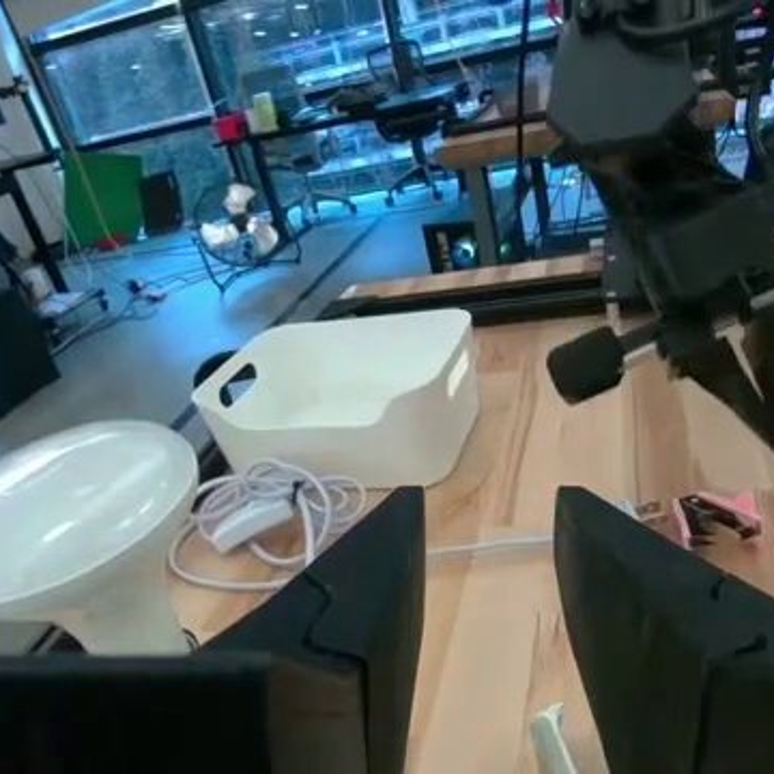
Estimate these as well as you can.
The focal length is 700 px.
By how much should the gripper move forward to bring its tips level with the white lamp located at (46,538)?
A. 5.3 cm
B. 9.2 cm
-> B. 9.2 cm
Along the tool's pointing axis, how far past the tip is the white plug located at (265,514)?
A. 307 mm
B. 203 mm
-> A. 307 mm
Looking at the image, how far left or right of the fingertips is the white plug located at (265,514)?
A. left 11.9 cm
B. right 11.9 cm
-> A. left 11.9 cm
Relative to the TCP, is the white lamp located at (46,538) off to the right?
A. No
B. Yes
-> A. No
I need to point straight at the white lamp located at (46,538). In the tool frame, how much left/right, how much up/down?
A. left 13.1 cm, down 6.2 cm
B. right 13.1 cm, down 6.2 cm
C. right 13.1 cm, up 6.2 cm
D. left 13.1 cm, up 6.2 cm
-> A. left 13.1 cm, down 6.2 cm
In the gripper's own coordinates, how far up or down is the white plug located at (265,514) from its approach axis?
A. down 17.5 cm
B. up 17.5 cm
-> A. down 17.5 cm
